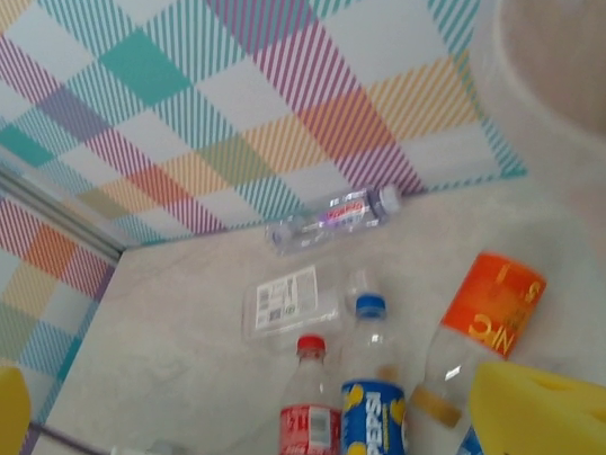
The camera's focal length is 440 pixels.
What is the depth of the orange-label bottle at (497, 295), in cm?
36.6
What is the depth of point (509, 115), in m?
0.17
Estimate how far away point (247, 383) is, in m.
0.55
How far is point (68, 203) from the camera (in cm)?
89.1
